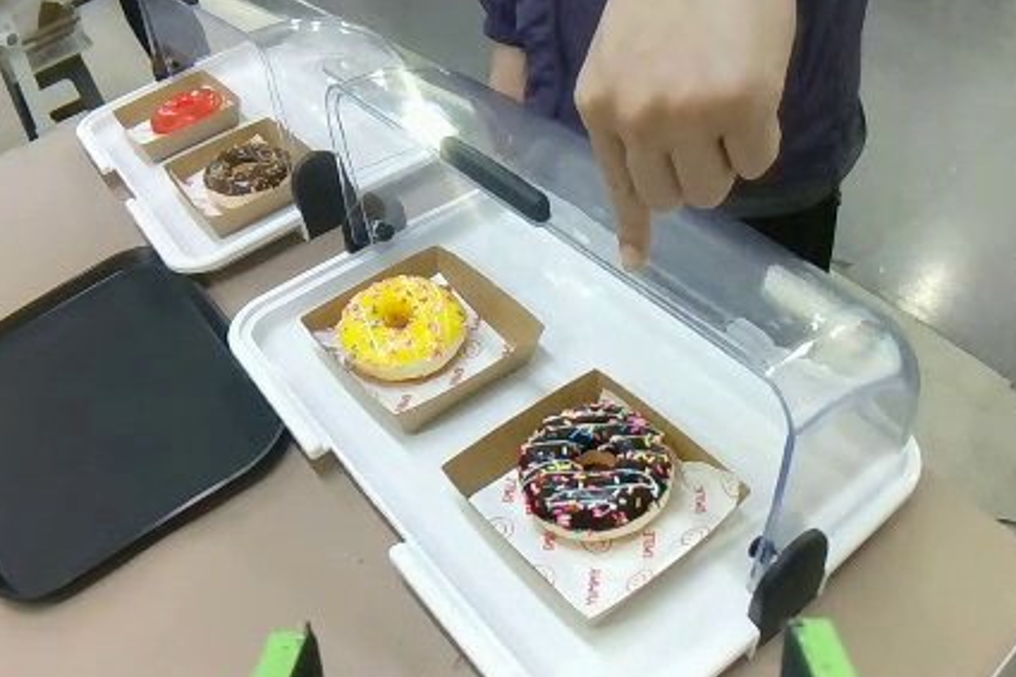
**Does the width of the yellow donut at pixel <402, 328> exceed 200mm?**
no

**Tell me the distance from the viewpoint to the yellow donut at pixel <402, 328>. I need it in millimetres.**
615

